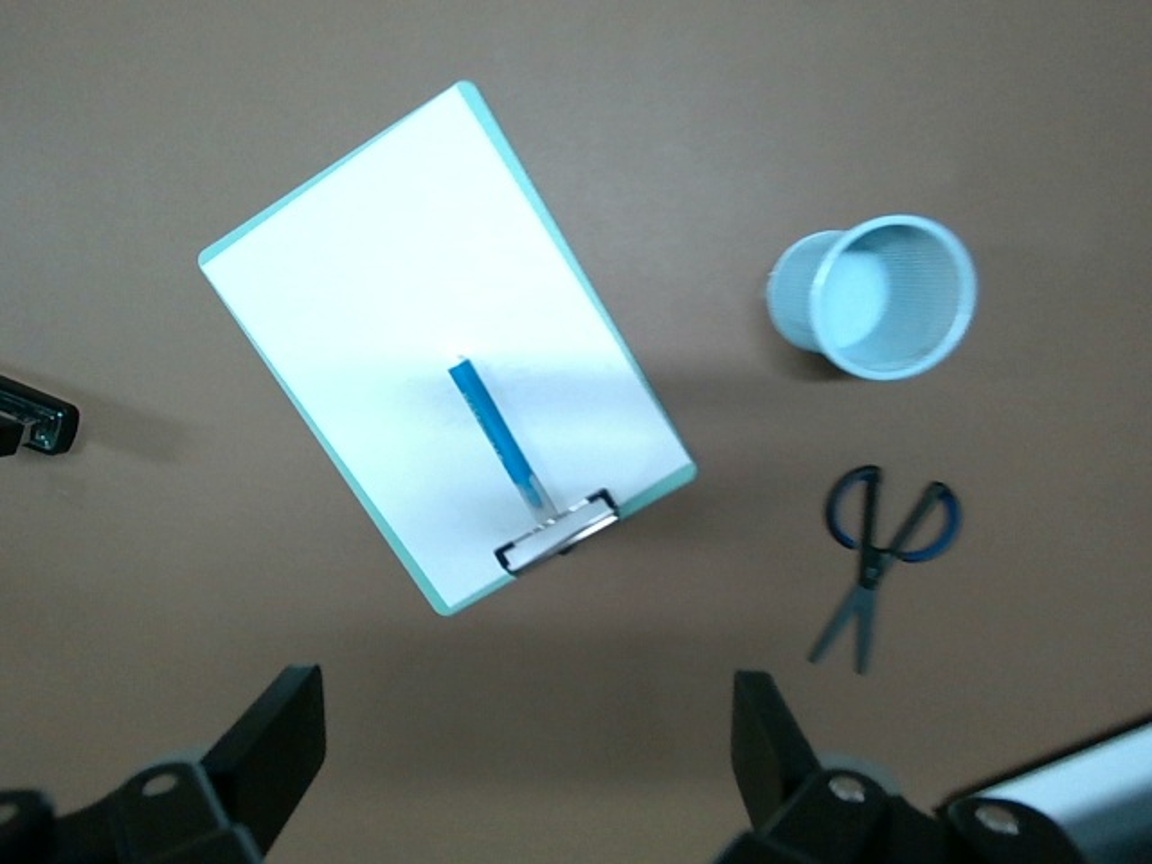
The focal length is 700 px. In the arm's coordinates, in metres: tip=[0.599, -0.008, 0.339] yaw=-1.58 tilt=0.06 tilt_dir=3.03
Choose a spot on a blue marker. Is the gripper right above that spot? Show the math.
Blue marker: pixel (492, 427)
Where the gripper would land: (563, 436)
Error right in the picture ~ -0.048 m
Error up in the picture ~ 0.009 m
Picture right, in the arm's axes = (cos(yaw), sin(yaw)) = (cos(-1.58), sin(-1.58)) = (-0.009, -1.000)
Picture up, in the arm's axes = (-sin(yaw), cos(yaw)) = (1.000, -0.009)
Move = error right * picture right + error up * picture up = -0.048 * (-0.009, -1.000) + 0.009 * (1.000, -0.009) = (0.009, 0.048) m
New position = tip + move = (0.599, -0.008) + (0.009, 0.048) = (0.608, 0.040) m
Distance to move = sqrt(0.009**2 + 0.048**2) = 0.049 m
Lined up (within 0.02 m)? 0.049 >= 0.02, so no
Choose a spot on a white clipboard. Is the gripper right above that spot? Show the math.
White clipboard: pixel (440, 413)
Where the gripper would land: (563, 436)
Error right in the picture ~ -0.086 m
Error up in the picture ~ 0.017 m
Picture right, in the arm's axes = (cos(yaw), sin(yaw)) = (cos(-1.58), sin(-1.58)) = (-0.009, -1.000)
Picture up, in the arm's axes = (-sin(yaw), cos(yaw)) = (1.000, -0.009)
Move = error right * picture right + error up * picture up = -0.086 * (-0.009, -1.000) + 0.017 * (1.000, -0.009) = (0.018, 0.086) m
New position = tip + move = (0.599, -0.008) + (0.018, 0.086) = (0.617, 0.078) m
Distance to move = sqrt(0.018**2 + 0.086**2) = 0.088 m
Lined up (within 0.02 m)? 0.088 >= 0.02, so no
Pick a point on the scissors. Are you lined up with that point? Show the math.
Scissors: pixel (875, 555)
Where the gripper would land: (563, 436)
Error right in the picture ~ 0.230 m
Error up in the picture ~ -0.093 m
Picture right, in the arm's axes = (cos(yaw), sin(yaw)) = (cos(-1.58), sin(-1.58)) = (-0.009, -1.000)
Picture up, in the arm's axes = (-sin(yaw), cos(yaw)) = (1.000, -0.009)
Move = error right * picture right + error up * picture up = 0.230 * (-0.009, -1.000) + (-0.093) * (1.000, -0.009) = (-0.095, -0.229) m
New position = tip + move = (0.599, -0.008) + (-0.095, -0.229) = (0.504, -0.237) m
Distance to move = sqrt((-0.095)**2 + (-0.229)**2) = 0.248 m
Lined up (within 0.02 m)? 0.248 >= 0.02, so no
